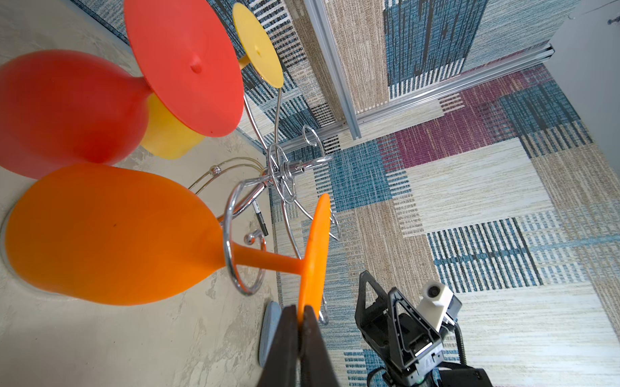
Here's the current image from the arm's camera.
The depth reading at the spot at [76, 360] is 27.6 cm.
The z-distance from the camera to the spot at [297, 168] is 20.4 cm.
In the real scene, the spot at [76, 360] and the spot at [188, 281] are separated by 31.7 cm, point to point.
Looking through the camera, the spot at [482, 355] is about 59.6 cm away.
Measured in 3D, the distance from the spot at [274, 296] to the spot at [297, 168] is 64.4 cm.
